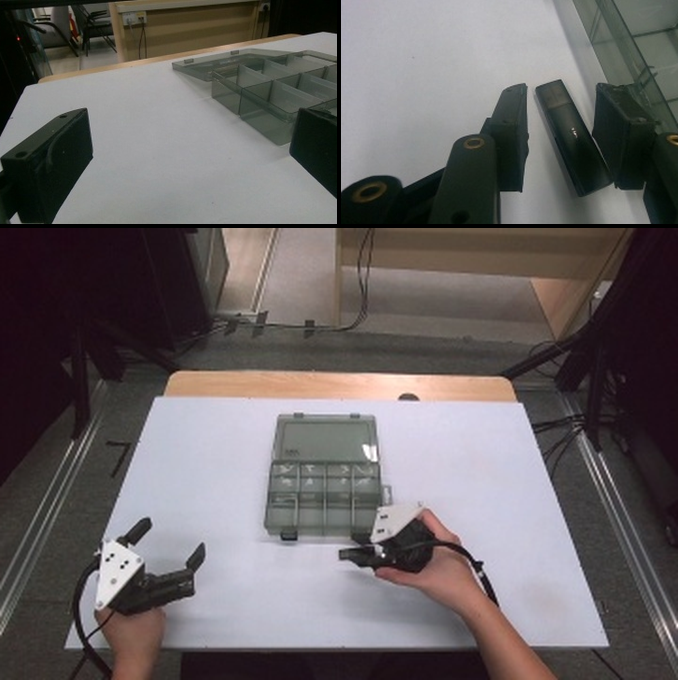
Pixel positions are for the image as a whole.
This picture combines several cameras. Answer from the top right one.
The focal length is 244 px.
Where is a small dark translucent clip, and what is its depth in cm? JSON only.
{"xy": [574, 138], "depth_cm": 12.1}
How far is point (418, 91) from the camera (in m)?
0.137
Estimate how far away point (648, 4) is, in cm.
13.4
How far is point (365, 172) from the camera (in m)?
0.119
